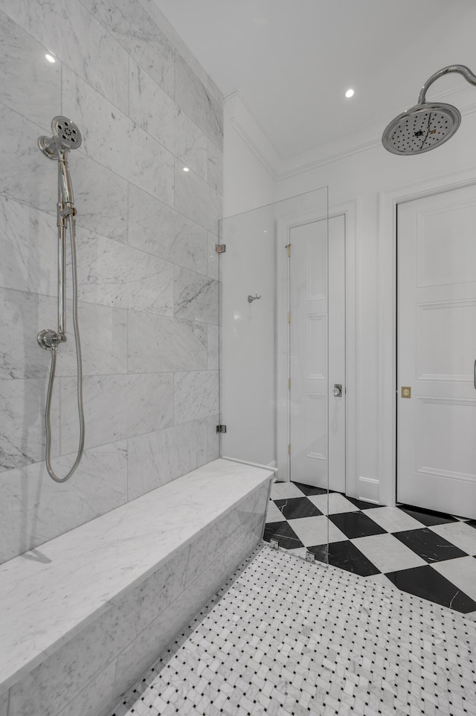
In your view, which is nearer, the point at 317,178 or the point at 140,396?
the point at 140,396

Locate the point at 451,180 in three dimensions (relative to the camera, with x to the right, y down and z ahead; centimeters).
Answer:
(147, -122, 219)

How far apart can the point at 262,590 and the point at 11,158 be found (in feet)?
6.71

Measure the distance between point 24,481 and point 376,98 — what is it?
300 cm

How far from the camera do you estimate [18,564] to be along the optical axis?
100cm

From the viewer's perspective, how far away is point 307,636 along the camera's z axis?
1275mm

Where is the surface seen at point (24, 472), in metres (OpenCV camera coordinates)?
(-0.72, 0.38, 1.06)

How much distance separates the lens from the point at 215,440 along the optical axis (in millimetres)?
2027

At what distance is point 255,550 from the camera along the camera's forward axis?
1869 millimetres

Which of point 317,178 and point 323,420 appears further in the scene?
point 317,178

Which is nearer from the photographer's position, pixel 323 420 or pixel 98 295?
pixel 98 295

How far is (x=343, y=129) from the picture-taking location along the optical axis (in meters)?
2.48

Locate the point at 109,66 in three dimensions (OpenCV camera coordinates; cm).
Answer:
(-55, -126, 137)

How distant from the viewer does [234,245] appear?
209cm

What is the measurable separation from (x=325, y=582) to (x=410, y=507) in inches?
44.8

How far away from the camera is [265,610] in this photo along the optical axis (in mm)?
1414

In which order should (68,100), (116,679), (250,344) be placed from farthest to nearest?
(250,344), (68,100), (116,679)

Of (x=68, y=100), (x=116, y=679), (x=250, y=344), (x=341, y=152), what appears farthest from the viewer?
(x=341, y=152)

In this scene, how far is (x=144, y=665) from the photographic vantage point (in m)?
1.12

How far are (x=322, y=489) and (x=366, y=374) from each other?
3.31ft

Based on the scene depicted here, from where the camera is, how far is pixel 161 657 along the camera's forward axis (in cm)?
118

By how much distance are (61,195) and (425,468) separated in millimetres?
2729

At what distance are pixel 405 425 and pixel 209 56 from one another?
2.77 meters
